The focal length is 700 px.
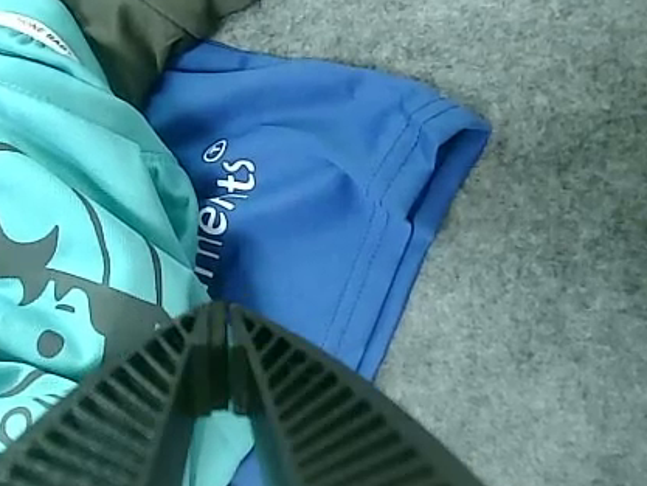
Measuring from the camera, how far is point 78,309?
0.242 m

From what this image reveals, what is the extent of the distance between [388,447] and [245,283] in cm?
21.0

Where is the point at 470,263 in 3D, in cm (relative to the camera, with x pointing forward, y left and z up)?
(28.9, -5.9, -0.8)

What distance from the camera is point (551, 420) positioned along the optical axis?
0.278 metres

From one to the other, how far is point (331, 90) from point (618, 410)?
0.540 ft

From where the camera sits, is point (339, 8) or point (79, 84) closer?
point (79, 84)

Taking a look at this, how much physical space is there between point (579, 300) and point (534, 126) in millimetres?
71

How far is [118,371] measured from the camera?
0.353 ft

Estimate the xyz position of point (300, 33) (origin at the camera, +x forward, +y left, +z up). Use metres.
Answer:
(0.309, 0.010, 0.094)

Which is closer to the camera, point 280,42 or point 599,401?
point 599,401

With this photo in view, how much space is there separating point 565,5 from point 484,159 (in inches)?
2.82

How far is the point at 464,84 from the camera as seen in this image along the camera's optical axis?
0.971 ft

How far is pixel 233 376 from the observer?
12.3 centimetres

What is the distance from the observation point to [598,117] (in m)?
0.286

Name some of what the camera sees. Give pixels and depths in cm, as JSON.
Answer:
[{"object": "blue shirt", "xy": [314, 202], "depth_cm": 28.6}]

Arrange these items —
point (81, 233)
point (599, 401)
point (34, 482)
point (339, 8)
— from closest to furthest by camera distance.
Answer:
point (34, 482) < point (81, 233) < point (599, 401) < point (339, 8)

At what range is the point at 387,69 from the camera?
302 mm

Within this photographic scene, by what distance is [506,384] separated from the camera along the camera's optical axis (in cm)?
28.2
